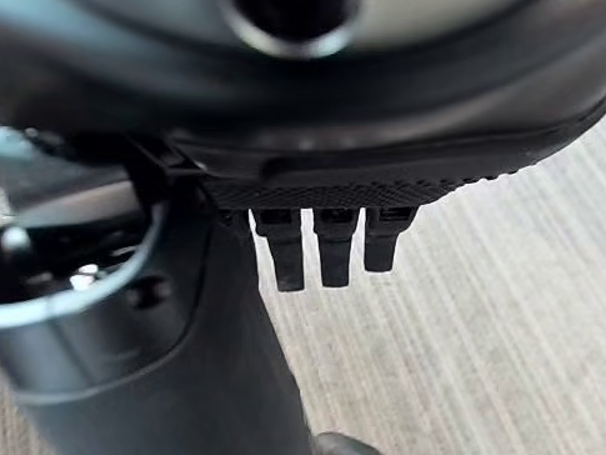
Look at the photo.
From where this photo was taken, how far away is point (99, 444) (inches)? Looks like 2.7 inches.
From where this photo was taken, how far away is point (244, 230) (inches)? Looks like 3.1 inches.
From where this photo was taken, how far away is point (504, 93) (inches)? Looks like 2.2 inches.
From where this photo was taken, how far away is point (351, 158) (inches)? Looks like 2.6 inches.
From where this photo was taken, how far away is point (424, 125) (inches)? Looks like 2.4 inches.
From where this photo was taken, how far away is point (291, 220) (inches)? Looks like 5.4 inches.
